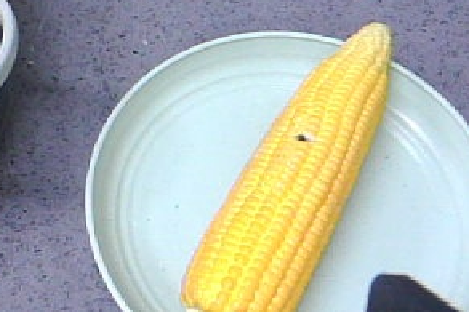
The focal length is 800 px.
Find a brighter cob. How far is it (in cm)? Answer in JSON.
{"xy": [260, 252], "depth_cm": 33.9}
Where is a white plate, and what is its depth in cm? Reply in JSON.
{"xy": [426, 208], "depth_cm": 39.3}
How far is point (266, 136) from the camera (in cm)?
37.7
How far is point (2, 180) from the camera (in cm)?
41.8
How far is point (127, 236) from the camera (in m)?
0.387
